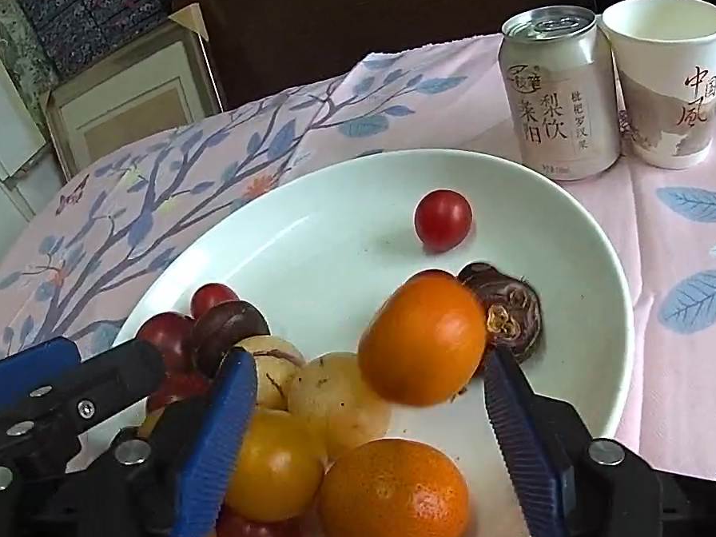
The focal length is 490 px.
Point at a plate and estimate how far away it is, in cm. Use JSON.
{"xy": [570, 247], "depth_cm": 20.0}
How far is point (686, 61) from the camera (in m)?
0.191
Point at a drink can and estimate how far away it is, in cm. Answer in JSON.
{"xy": [562, 91], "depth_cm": 23.2}
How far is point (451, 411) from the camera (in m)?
0.186
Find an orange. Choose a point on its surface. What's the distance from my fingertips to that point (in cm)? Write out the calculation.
Where the fingertips would meet: at (376, 368), depth ≈ 12.9 cm
Orange: at (423, 339), depth ≈ 15.6 cm
Forward = object depth - fingertip depth = 15.6 - 12.9 = 2.7 cm
Right of the fingertips ≈ 1.5 cm
Down from the fingertips ≈ -0.2 cm
Total distance = √(forward² + right² + down²) = √(2.7² + 1.5² + (-0.2)²) = 3.1 cm
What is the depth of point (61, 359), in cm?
17.3
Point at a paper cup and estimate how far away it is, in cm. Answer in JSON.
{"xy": [670, 79], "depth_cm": 20.3}
